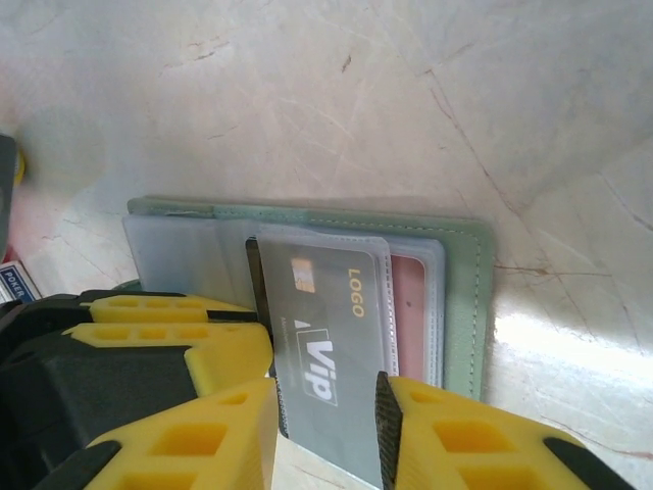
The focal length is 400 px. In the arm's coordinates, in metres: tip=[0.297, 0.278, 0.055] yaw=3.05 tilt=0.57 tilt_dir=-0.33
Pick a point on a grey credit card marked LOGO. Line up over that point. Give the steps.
Grey credit card marked LOGO: pixel (316, 347)
Going straight down, the gripper lands at: (385, 333)
Error right in the picture ≈ -0.025 m
Error up in the picture ≈ -0.013 m
Picture right, in the arm's axes = (cos(yaw), sin(yaw)) = (cos(3.05), sin(3.05)) = (-0.996, 0.091)
Picture up, in the arm's axes = (-sin(yaw), cos(yaw)) = (-0.091, -0.996)
Move = error right × picture right + error up × picture up = -0.025 × (-0.996, 0.091) + (-0.013) × (-0.091, -0.996) = (0.026, 0.011) m
New position = tip + move = (0.297, 0.278) + (0.026, 0.011) = (0.323, 0.289) m
Length of the move = √(0.026² + 0.011²) = 0.028 m
Lined up before the move (within 0.02 m)? 0.028 ≥ 0.02, so no
